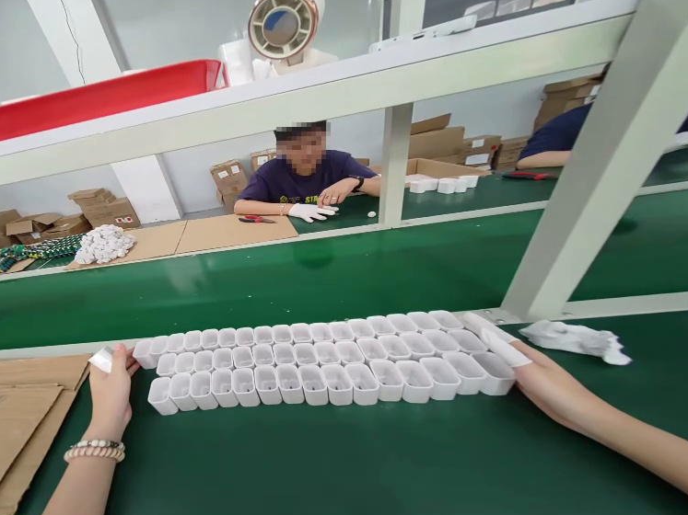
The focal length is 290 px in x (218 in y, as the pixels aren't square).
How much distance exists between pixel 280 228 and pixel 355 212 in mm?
251

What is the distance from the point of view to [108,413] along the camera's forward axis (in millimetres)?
270

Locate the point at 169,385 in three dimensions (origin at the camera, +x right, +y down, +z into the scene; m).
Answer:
(-0.215, 0.227, 0.331)

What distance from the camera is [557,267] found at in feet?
1.637

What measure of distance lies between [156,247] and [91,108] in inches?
27.69

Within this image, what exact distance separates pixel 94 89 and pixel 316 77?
0.230 metres

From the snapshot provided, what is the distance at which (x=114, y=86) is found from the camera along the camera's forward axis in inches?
9.44

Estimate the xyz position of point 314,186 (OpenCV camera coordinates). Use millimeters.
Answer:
(-115, -382, 1244)

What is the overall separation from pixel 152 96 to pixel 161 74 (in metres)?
0.028

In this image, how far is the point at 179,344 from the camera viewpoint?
40.1 cm

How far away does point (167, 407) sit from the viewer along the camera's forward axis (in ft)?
1.055

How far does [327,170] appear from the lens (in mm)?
1217

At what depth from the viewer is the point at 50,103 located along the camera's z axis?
0.706 ft

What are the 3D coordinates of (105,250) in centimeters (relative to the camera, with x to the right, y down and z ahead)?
(-73.4, -3.0, 74.2)

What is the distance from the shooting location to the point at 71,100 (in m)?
0.224

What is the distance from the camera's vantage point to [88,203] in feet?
9.018
